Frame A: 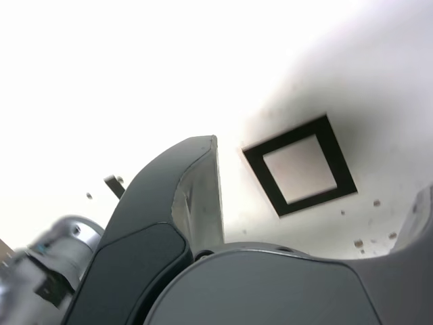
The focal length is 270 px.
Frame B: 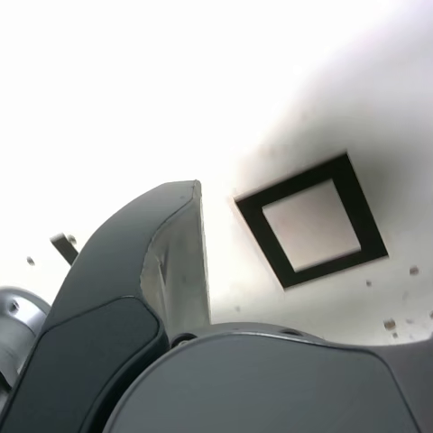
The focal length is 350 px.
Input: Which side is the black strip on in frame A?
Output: right
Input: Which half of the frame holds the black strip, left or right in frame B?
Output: right
